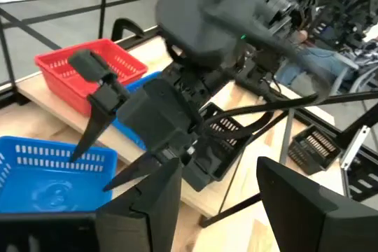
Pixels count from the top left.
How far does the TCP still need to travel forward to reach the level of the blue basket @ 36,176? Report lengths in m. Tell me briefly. 0.196 m along the approach axis.
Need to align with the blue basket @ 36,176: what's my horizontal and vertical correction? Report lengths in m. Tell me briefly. Jog 0.255 m to the left and 0.128 m down.
